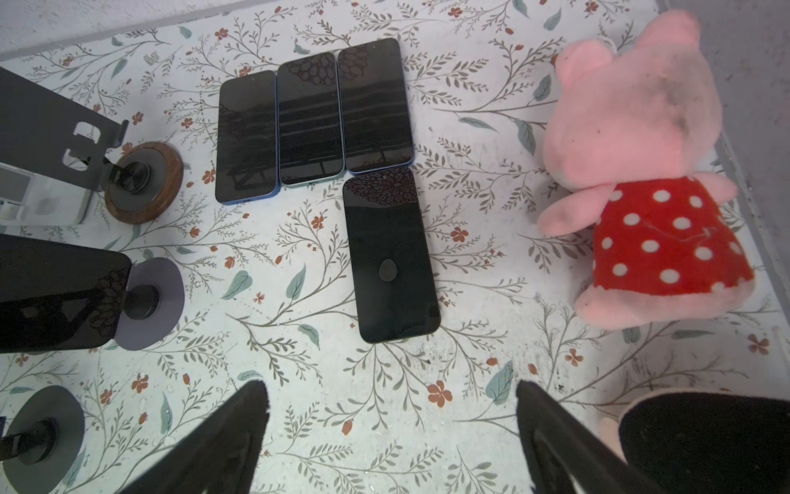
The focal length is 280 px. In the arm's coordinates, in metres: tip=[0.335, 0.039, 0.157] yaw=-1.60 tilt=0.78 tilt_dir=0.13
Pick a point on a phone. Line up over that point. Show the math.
Phone: at (388, 245)
Spot straight below the gripper: (416, 357)
Gap right in the picture ≈ -0.023 m
Gap up in the picture ≈ 0.089 m
Picture right, in the arm's axes = (cos(yaw), sin(yaw)) = (cos(-1.60), sin(-1.60)) = (-0.029, -1.000)
Picture up, in the arm's axes = (-sin(yaw), cos(yaw)) = (1.000, -0.029)
Move = gap right × picture right + gap up × picture up = -0.023 × (-0.029, -1.000) + 0.089 × (1.000, -0.029) = (0.090, 0.020) m
New position = tip + move = (0.335, 0.039) + (0.090, 0.020) = (0.425, 0.059) m
Distance to move = √(0.090² + 0.020²) = 0.092 m
Lined up before the move (within 0.02 m)? 0.092 ≥ 0.02, so no
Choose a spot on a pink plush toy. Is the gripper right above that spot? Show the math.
Pink plush toy: at (635, 126)
Spot straight below the gripper: (416, 357)
Gap right in the picture ≈ 0.148 m
Gap up in the picture ≈ 0.134 m
Picture right, in the arm's axes = (cos(yaw), sin(yaw)) = (cos(-1.60), sin(-1.60)) = (-0.029, -1.000)
Picture up, in the arm's axes = (-sin(yaw), cos(yaw)) = (1.000, -0.029)
Move = gap right × picture right + gap up × picture up = 0.148 × (-0.029, -1.000) + 0.134 × (1.000, -0.029) = (0.130, -0.152) m
New position = tip + move = (0.335, 0.039) + (0.130, -0.152) = (0.465, -0.113) m
Distance to move = √(0.130² + (-0.152)²) = 0.200 m
Lined up (within 0.02 m)? 0.200 ≥ 0.02, so no
